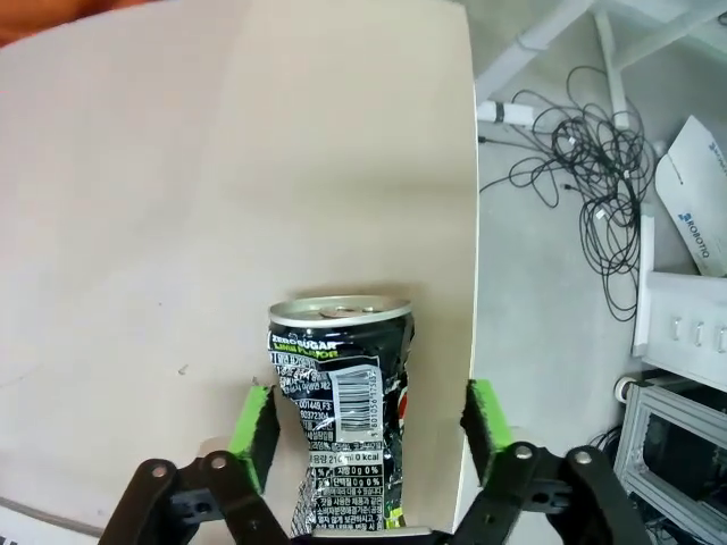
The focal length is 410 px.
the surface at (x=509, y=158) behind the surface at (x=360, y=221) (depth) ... 895 millimetres
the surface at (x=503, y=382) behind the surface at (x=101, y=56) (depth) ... 946 millimetres
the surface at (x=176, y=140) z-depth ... 160 millimetres
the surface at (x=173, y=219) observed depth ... 163 millimetres
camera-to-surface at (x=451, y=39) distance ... 166 millimetres
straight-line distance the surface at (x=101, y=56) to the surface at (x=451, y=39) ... 174 millimetres
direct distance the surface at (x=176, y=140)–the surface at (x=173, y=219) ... 36 millimetres
